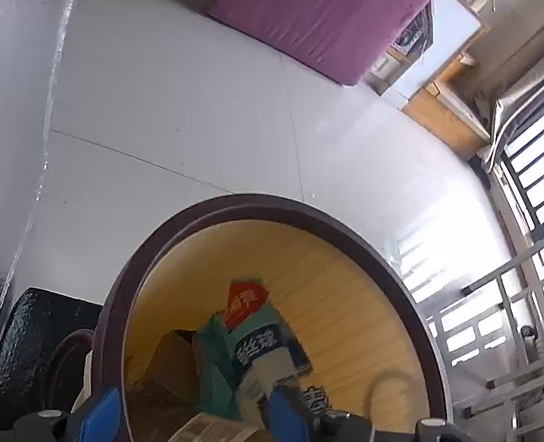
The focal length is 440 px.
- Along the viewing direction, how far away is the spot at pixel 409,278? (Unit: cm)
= 133
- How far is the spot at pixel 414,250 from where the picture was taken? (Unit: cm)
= 145
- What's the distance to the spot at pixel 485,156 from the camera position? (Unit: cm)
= 234
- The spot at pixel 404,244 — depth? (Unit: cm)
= 143
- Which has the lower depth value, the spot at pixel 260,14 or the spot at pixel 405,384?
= spot at pixel 405,384
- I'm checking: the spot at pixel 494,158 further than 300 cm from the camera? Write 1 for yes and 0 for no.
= 0
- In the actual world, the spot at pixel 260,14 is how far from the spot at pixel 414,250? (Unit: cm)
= 104
